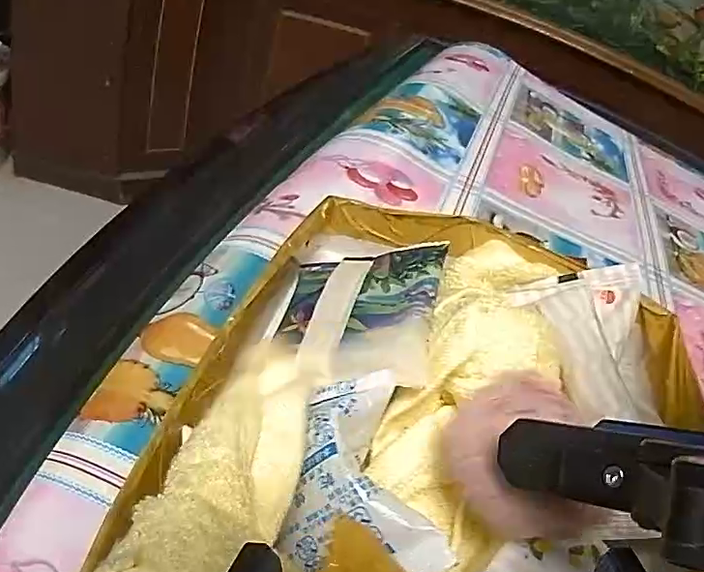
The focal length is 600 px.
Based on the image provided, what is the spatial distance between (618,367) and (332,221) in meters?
0.14

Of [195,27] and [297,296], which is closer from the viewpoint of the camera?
[297,296]

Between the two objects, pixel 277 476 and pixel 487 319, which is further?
pixel 487 319

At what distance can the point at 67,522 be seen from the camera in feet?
0.53

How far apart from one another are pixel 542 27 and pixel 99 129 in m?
1.06

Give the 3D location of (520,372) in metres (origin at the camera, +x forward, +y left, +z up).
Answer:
(0.194, -0.057, -0.028)

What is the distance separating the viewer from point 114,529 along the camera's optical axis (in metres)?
0.13

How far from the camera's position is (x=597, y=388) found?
7.87 inches

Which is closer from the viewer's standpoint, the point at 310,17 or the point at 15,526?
the point at 15,526

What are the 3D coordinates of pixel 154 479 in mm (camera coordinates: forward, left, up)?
(144, 53, -48)

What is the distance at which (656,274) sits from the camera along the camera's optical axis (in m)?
0.38

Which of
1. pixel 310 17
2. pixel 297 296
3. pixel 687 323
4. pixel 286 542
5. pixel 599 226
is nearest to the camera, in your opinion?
pixel 286 542

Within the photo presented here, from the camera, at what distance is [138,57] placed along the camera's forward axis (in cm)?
130.0

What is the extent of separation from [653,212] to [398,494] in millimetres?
406

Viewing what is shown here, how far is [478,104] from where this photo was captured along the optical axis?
50.4 centimetres

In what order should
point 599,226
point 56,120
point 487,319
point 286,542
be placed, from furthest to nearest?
point 56,120 > point 599,226 > point 487,319 > point 286,542

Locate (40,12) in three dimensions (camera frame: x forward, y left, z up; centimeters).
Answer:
(124.9, 79.1, 72.5)

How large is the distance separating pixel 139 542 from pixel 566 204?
0.38 meters

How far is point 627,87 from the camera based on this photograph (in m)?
1.15

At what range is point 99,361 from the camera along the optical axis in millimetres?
217

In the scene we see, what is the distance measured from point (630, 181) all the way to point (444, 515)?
1.455 ft

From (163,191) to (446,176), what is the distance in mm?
181

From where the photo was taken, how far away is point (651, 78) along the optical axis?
1.12 m
